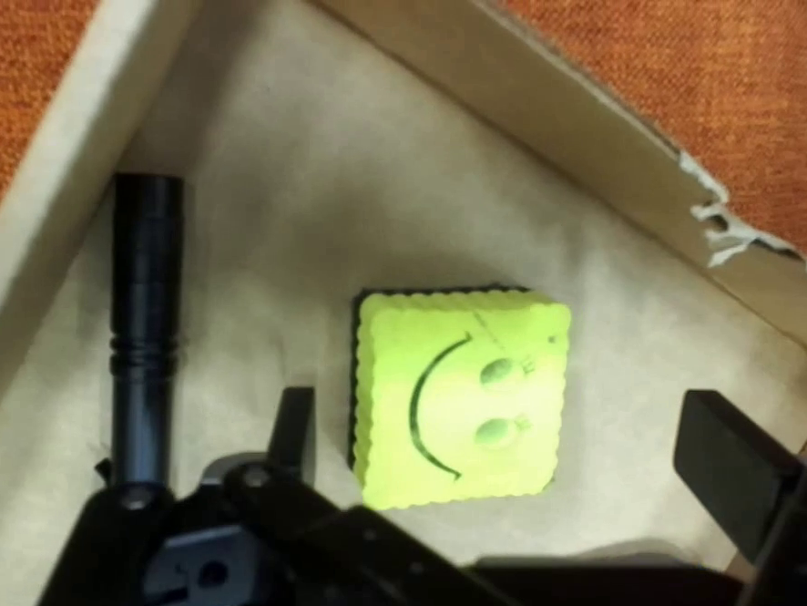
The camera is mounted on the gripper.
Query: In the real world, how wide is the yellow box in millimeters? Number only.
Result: 53
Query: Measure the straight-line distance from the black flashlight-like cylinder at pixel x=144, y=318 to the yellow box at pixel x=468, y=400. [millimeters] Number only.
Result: 79
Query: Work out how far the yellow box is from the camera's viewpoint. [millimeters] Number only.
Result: 162
